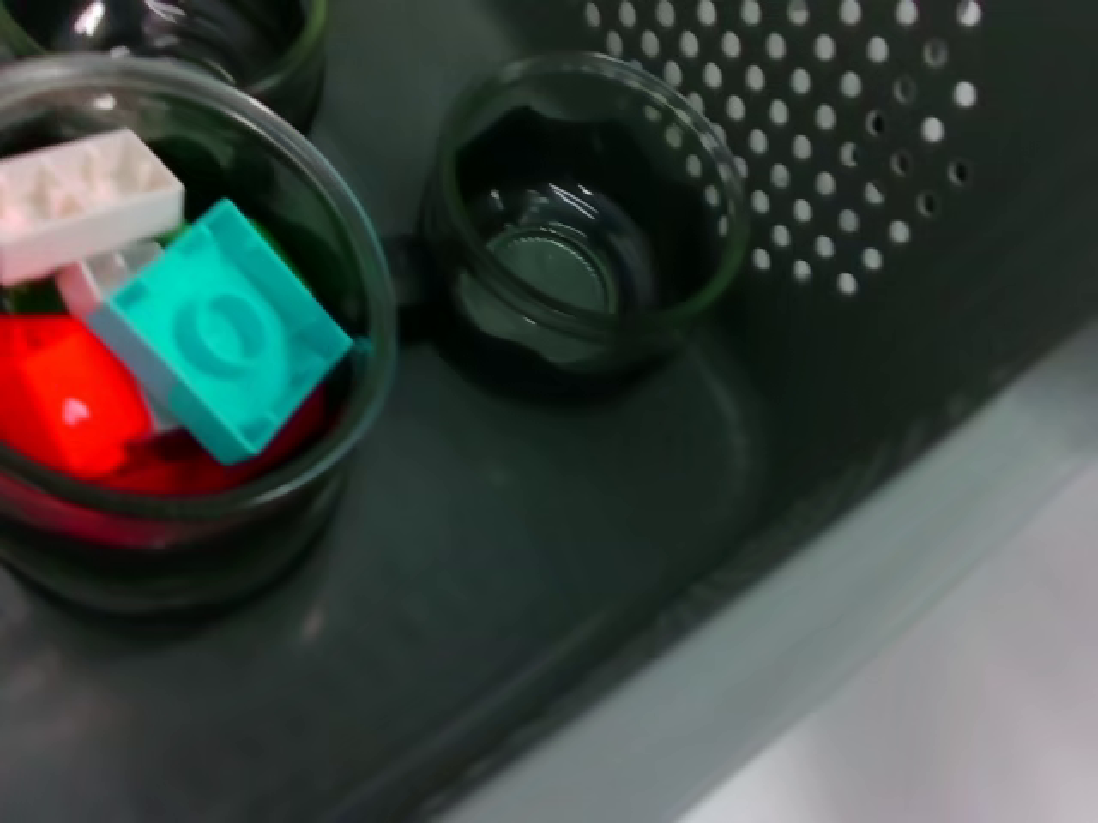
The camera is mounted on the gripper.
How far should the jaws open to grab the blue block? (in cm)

3.2 centimetres

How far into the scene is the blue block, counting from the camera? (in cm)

17.4 centimetres

